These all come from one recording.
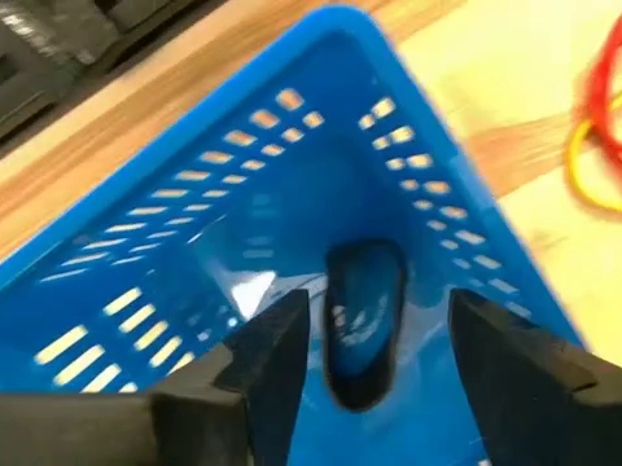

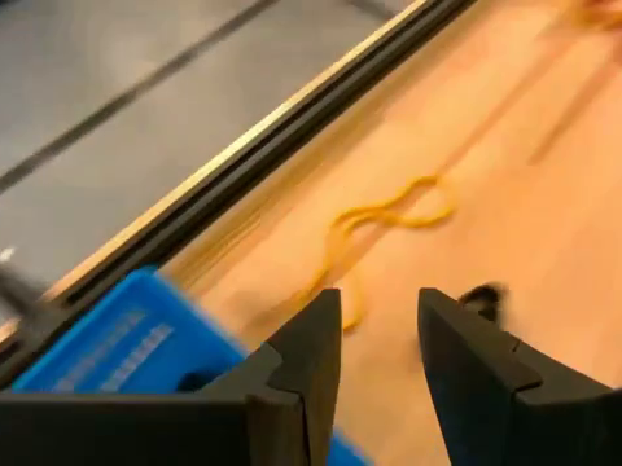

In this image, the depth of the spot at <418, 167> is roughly 11.5 inches.
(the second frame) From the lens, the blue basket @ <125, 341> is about 9.1 inches away.
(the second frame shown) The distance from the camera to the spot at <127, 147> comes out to 59.6 inches.
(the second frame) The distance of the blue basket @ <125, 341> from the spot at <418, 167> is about 8.3 inches.
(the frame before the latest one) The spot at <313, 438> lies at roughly 6.1 inches from the camera.
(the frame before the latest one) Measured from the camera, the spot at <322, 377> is 5.9 inches away.
